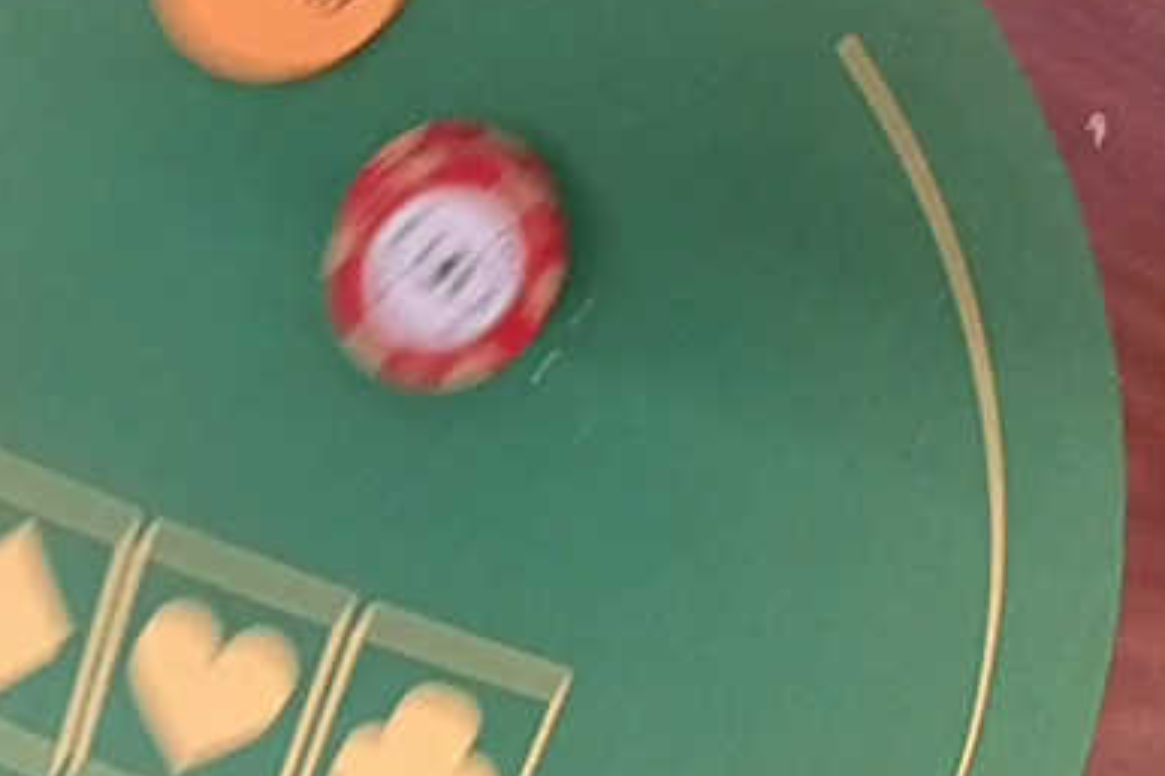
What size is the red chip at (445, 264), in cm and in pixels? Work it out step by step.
Physical size ≈ 5.0 cm
Edge pixels: (398, 384), (497, 135)
Size in the image = √((497 − 398)² + (384 − 135)²) = 268 px
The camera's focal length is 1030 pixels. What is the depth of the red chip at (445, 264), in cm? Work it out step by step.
Depth = focal length × physical size ÷ size in the image = 1030 × 5.0 ÷ 268 = 19.2 cm
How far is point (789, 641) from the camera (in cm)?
20.2
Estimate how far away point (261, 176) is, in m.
0.187
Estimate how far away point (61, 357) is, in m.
0.186
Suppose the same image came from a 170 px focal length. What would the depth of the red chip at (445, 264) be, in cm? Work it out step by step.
Depth = focal length × physical size ÷ size in the image = 170 × 5.0 ÷ 268 = 3.2 cm
